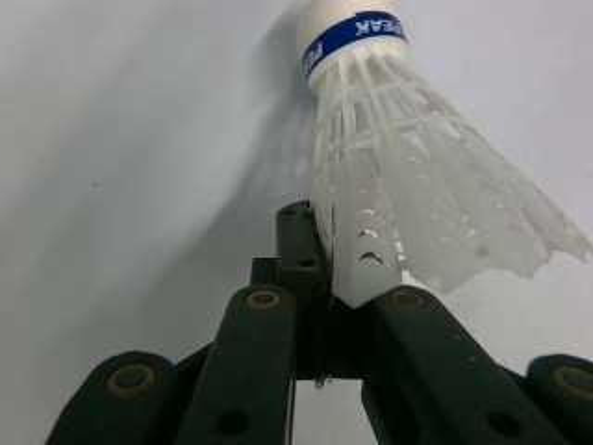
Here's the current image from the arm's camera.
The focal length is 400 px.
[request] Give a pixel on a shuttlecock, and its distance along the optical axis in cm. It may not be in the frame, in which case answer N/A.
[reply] (x=401, y=177), 8 cm
